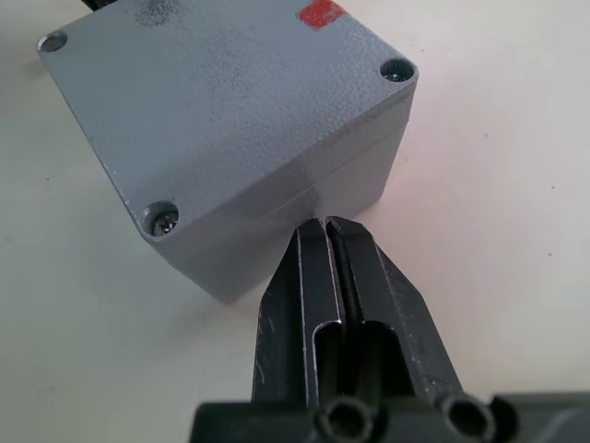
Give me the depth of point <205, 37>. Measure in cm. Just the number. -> 8.8
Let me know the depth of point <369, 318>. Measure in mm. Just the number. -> 61
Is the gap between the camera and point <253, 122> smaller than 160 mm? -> Yes
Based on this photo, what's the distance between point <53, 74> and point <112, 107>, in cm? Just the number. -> 2.2
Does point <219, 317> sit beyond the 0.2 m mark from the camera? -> No
